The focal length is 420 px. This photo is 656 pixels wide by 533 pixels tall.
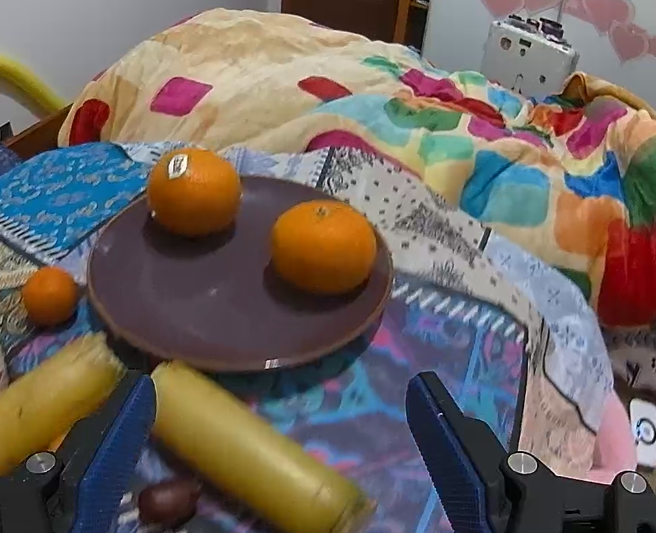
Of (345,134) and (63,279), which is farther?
(345,134)

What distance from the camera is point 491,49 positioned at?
4.588 ft

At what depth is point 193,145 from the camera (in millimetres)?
516

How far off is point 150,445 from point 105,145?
429mm

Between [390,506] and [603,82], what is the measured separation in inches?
41.23

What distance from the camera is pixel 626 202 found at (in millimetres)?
508

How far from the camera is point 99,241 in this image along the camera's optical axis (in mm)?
248

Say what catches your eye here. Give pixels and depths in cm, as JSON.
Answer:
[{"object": "small dark brown fruit", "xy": [168, 500], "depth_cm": 14.2}, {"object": "plate", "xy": [223, 314], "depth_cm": 23.6}, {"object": "colourful quilt", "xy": [425, 124], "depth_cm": 61.4}, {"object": "yellow long fruit", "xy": [250, 453], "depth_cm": 14.9}]

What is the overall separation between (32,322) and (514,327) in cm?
31.4

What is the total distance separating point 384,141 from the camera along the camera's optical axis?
51.3 centimetres

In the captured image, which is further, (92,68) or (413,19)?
(413,19)

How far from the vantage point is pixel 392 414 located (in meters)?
0.207

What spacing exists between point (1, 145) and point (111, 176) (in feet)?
1.370

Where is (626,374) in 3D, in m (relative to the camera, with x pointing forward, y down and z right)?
(0.450, 0.141, 0.412)

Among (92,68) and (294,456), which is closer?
(294,456)

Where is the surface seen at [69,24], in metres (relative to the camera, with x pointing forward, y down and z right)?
(1.115, -0.893, -0.901)

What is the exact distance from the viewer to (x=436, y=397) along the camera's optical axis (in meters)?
0.097

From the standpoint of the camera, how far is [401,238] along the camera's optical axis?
0.310m
